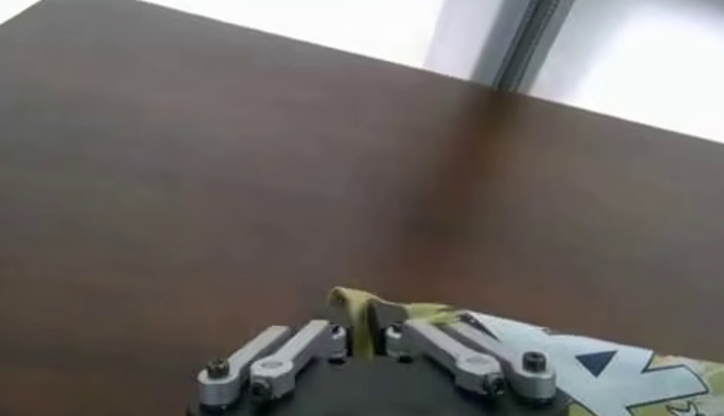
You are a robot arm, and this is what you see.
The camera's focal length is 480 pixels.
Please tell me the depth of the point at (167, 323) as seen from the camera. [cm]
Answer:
22.9
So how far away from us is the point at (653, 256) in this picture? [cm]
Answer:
37.5
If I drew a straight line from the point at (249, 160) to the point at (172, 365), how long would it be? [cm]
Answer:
16.8
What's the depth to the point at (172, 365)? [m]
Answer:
0.213
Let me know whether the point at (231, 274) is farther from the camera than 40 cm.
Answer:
No
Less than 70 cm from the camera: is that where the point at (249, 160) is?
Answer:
Yes
